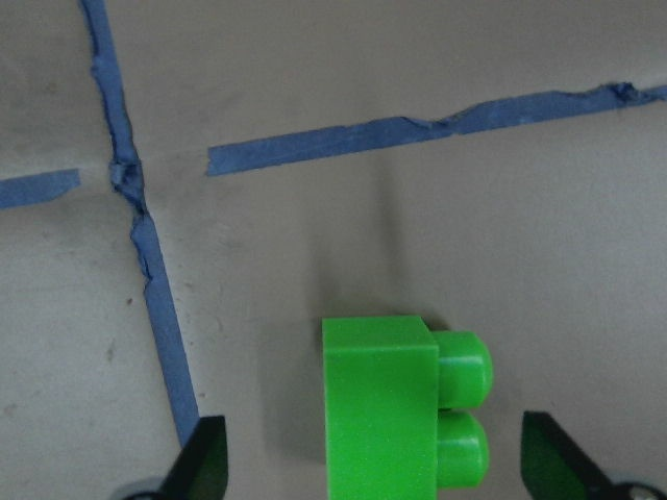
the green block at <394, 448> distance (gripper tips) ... 1.2cm.
